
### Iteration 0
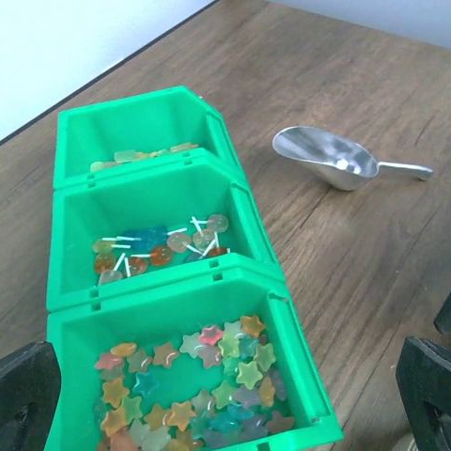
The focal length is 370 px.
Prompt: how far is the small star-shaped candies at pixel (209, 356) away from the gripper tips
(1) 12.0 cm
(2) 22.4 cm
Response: (2)

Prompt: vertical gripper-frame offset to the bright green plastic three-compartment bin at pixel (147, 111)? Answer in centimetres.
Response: 1.7 cm up.


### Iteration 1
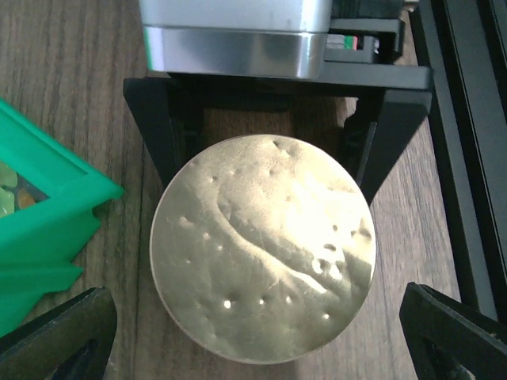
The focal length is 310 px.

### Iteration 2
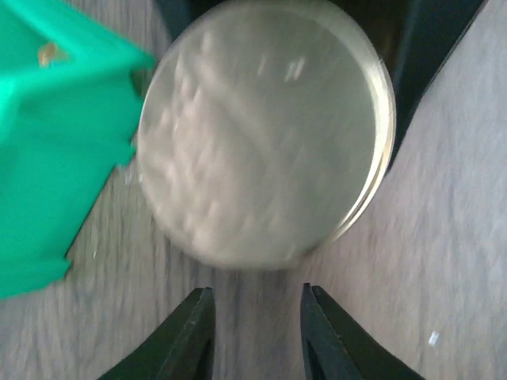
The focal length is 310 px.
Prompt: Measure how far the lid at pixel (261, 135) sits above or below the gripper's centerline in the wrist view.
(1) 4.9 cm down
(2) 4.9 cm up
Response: (2)

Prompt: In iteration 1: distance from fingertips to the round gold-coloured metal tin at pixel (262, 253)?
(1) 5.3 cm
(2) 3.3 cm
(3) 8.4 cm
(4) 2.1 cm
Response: (4)

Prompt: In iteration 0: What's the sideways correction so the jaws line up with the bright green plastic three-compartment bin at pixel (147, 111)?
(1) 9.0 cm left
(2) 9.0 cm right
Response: (1)

